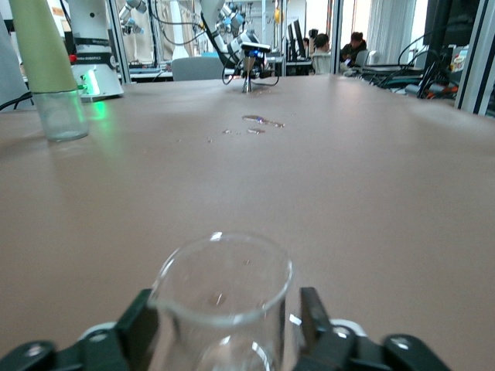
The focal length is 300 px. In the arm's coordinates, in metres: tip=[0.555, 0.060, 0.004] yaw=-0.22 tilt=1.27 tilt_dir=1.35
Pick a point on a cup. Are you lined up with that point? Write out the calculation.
Cup: pixel (220, 287)
Going straight down, the gripper lands at: (230, 315)
Gap right in the picture ≈ -0.007 m
Gap up in the picture ≈ 0.022 m
Picture right, in the arm's axes = (cos(yaw), sin(yaw)) = (cos(-0.22), sin(-0.22)) = (0.976, -0.218)
Picture up, in the arm's axes = (-sin(yaw), cos(yaw)) = (0.218, 0.976)
Move = gap right · picture right + gap up · picture up = -0.007 · (0.976, -0.218) + 0.022 · (0.218, 0.976) = (-0.002, 0.023) m
New position = tip + move = (0.555, 0.060) + (-0.002, 0.023) = (0.553, 0.083) m
Length of the move = √((-0.002)² + 0.023²) = 0.023 m
Lined up (within 0.02 m)? 0.023 ≥ 0.02, so no
